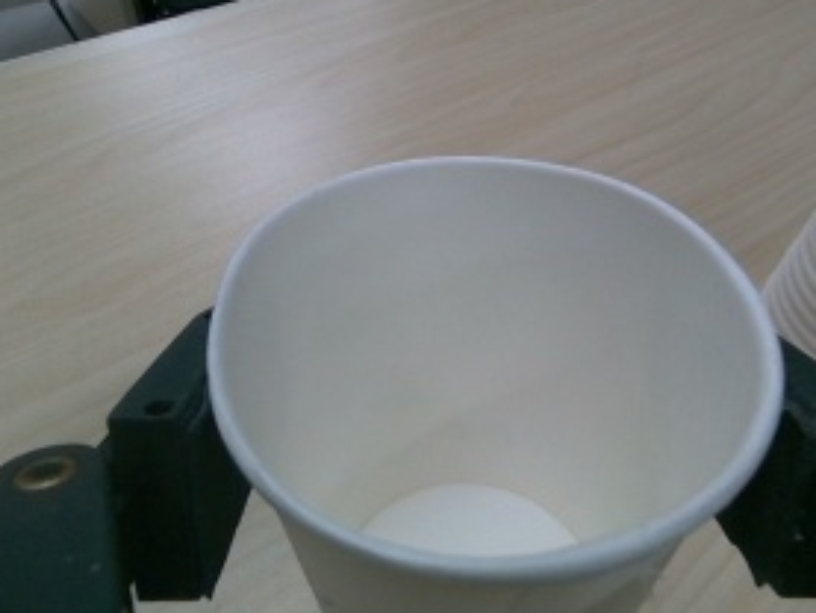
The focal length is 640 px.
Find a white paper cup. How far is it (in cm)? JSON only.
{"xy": [496, 358], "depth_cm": 11.0}
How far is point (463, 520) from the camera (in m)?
0.13
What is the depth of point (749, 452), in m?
0.06
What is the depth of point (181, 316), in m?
0.22
